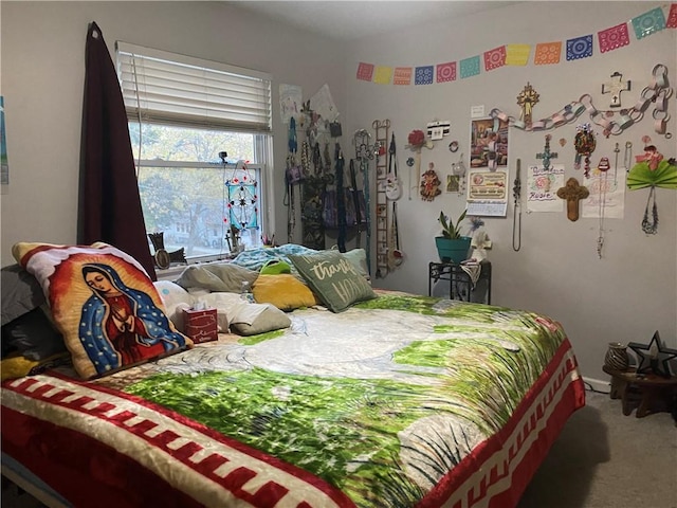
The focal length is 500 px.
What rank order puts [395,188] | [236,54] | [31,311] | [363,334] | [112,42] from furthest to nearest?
1. [395,188]
2. [236,54]
3. [112,42]
4. [363,334]
5. [31,311]

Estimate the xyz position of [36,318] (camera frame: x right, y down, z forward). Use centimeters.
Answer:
(-108, 23, 179)

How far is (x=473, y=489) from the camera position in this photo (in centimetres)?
137

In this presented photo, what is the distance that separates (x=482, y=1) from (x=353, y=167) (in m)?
1.50

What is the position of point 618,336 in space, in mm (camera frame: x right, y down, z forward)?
(1714, 502, 3072)

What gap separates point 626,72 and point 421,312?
186 cm

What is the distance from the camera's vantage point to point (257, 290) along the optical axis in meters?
2.62

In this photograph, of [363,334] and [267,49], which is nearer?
[363,334]

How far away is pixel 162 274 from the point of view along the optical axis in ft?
9.45

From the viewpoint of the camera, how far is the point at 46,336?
5.82 ft

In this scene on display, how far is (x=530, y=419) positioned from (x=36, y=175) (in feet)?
8.00

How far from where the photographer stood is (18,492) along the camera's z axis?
1762mm

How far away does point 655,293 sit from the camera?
2.91 m

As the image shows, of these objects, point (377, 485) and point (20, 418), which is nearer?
point (377, 485)

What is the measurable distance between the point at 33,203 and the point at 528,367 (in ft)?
7.73

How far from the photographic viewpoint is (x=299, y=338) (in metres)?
2.14

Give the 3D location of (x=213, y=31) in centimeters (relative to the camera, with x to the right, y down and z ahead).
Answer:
(-78, -138, 311)

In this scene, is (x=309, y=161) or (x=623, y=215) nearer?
(x=623, y=215)

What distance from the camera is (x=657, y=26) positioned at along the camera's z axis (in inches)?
109

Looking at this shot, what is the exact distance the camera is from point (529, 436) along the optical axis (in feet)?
6.09

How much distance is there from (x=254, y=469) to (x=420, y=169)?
117 inches

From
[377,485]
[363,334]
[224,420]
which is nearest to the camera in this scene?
[377,485]

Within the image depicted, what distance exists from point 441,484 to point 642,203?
7.88 ft
